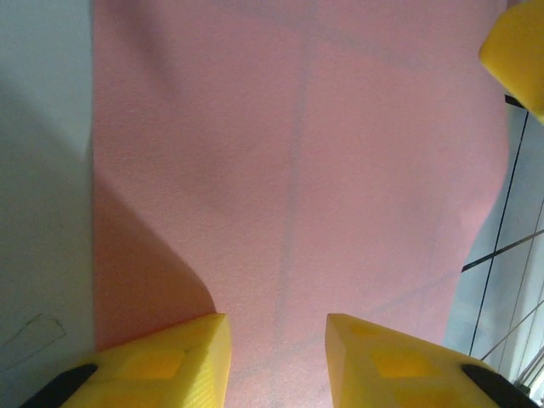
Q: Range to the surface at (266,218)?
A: Depth: 0.094 m.
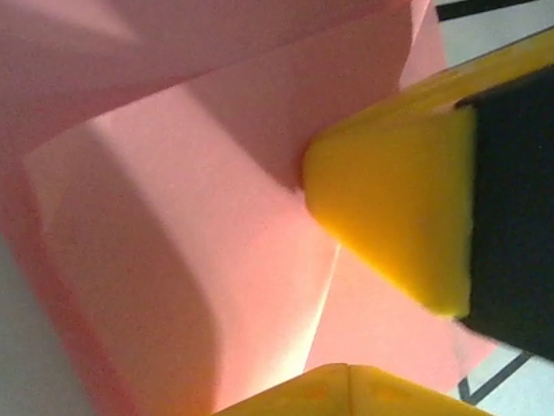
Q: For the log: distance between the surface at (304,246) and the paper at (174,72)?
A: That's roughly 0.042 m.
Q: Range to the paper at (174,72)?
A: Close to 0.092 m.
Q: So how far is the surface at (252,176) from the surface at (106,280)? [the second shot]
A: That's roughly 0.031 m.
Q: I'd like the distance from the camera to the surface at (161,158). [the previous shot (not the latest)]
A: Close to 0.072 m.
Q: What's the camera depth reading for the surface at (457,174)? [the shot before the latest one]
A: Its depth is about 0.167 m.
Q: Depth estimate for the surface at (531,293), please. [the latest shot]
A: Depth: 0.076 m.
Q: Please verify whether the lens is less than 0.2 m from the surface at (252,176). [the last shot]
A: Yes.
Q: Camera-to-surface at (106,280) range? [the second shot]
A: 0.090 m or so.
